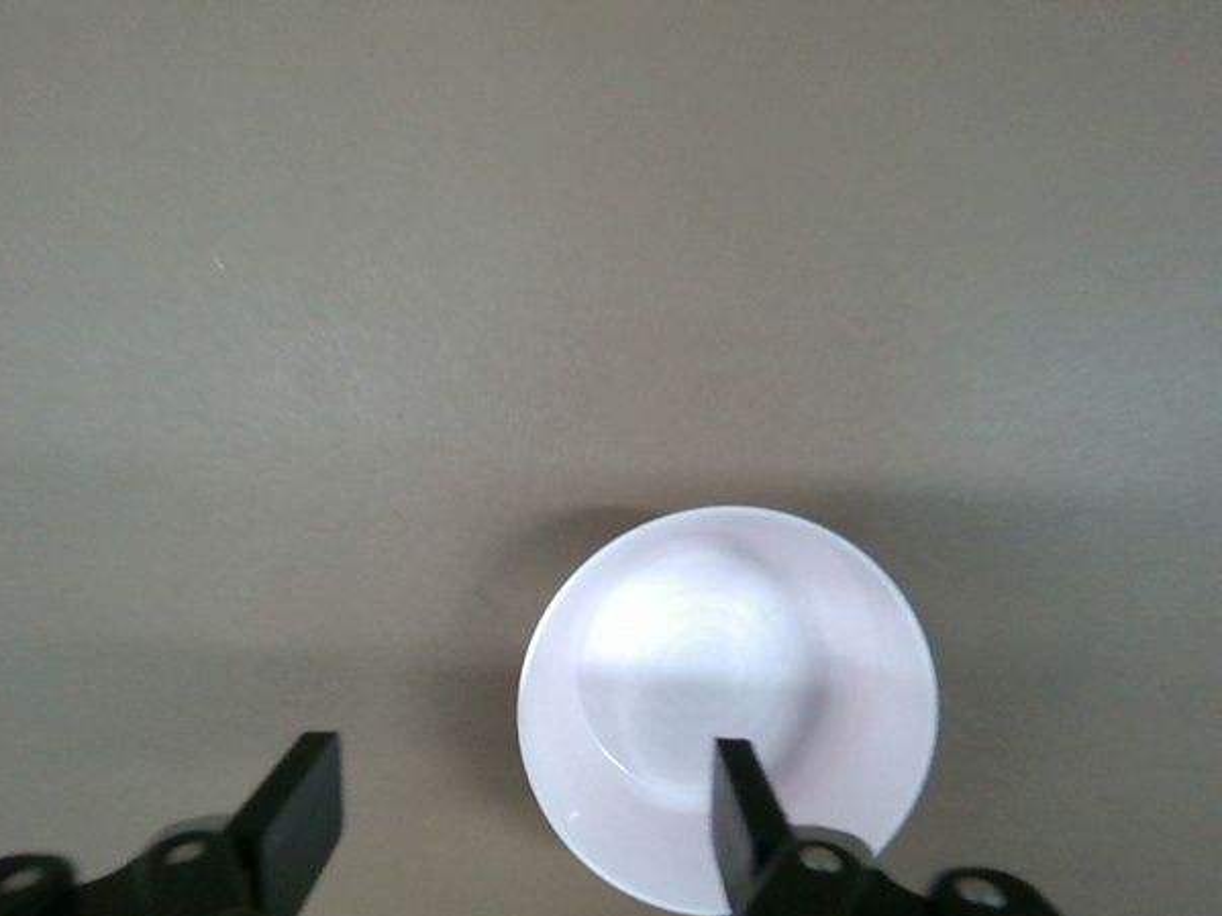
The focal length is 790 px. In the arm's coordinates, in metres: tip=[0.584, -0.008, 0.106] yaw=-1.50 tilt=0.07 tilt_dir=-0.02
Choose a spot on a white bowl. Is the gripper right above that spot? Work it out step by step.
White bowl: at (725, 621)
Going straight down, the gripper lands at: (541, 696)
Offset right in the image ≈ 0.059 m
Offset up in the image ≈ 0.019 m
Image right, in the arm's axes = (cos(yaw), sin(yaw)) = (cos(-1.50), sin(-1.50)) = (0.071, -0.997)
Image up, in the arm's axes = (-sin(yaw), cos(yaw)) = (0.997, 0.071)
Move = offset right × image right + offset up × image up = 0.059 × (0.071, -0.997) + 0.019 × (0.997, 0.071) = (0.023, -0.057) m
Goal = tip + move = (0.584, -0.008) + (0.023, -0.057) = (0.607, -0.065) m
Distance to move = √(0.023² + (-0.057)²) = 0.061 m
Lined up (within 0.02 m)? 0.061 ≥ 0.02, so no
